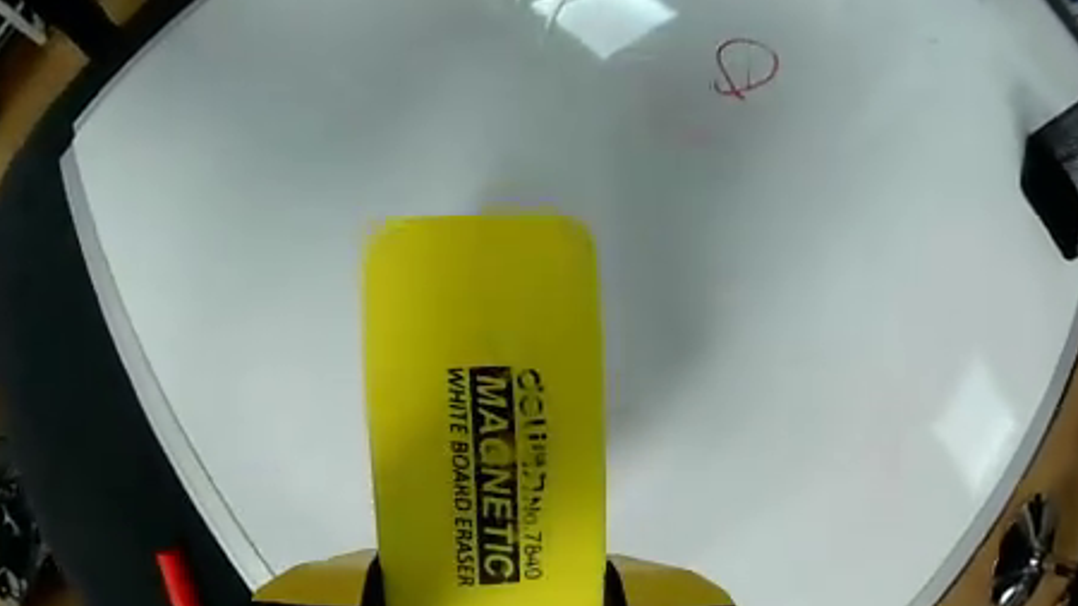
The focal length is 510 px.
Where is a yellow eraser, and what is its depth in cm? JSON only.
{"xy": [485, 341], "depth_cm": 9.3}
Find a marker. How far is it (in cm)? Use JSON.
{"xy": [176, 576], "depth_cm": 20.3}
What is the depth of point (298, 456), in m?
0.206
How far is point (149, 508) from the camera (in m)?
0.217
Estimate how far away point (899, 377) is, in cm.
17.8
